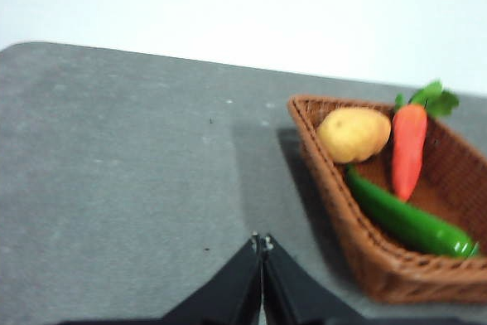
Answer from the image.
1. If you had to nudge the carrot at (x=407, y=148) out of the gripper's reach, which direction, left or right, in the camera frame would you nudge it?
right
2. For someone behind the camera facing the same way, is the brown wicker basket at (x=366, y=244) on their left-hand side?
no
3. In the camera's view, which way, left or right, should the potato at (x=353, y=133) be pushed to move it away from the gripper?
right
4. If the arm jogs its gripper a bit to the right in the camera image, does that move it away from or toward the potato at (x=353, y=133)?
toward
